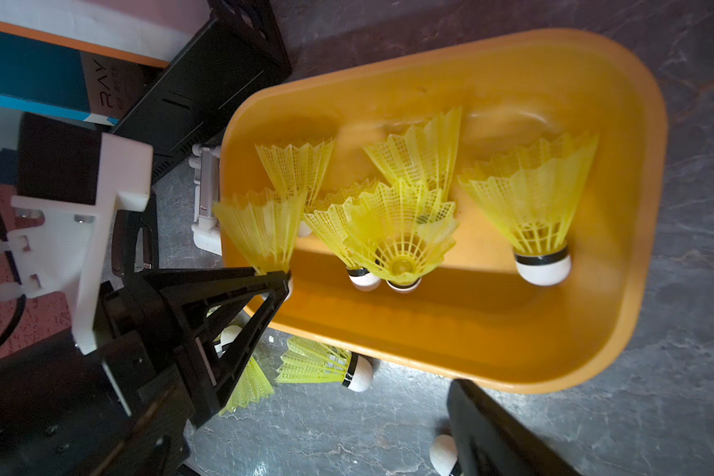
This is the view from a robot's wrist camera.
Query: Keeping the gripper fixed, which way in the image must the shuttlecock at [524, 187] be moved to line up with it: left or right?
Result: left
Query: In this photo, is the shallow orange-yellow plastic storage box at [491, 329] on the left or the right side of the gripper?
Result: right
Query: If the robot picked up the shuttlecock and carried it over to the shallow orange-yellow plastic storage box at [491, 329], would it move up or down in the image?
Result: down
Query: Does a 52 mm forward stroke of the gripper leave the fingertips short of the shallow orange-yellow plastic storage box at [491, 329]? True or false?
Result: true
